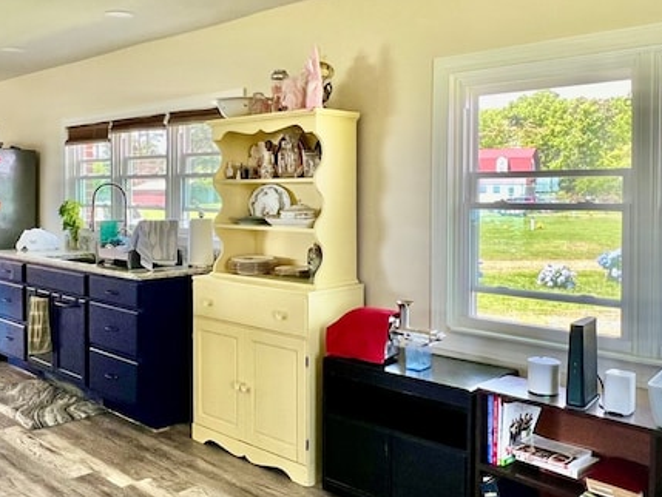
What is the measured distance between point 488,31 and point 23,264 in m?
3.63

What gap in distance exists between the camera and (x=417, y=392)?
2.81m

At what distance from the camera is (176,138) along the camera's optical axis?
4.62 m

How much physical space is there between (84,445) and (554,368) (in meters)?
2.51

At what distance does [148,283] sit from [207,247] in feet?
1.60

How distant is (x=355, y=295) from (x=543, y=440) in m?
1.12

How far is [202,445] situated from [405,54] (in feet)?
7.46

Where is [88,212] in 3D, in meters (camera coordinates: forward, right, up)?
(5.49, -1.96, 0.29)

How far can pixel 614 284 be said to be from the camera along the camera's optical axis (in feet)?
8.98

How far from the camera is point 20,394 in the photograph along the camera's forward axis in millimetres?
4555

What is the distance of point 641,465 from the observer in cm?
253

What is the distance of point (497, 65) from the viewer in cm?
292

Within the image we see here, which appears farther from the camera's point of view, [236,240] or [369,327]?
[236,240]

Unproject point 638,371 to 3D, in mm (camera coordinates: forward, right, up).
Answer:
(2643, 1141, -454)

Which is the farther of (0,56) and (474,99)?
(0,56)

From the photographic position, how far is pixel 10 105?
626 centimetres

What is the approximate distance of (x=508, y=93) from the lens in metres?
2.97

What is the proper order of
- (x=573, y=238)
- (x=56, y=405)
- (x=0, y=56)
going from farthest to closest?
(x=0, y=56) → (x=56, y=405) → (x=573, y=238)

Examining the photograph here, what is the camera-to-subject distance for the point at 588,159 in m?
2.78

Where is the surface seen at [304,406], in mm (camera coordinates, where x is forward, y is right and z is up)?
(3196, -122, -723)

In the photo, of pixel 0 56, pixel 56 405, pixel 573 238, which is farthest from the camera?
pixel 0 56

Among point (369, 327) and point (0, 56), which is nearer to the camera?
point (369, 327)

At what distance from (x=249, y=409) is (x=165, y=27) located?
94.5 inches
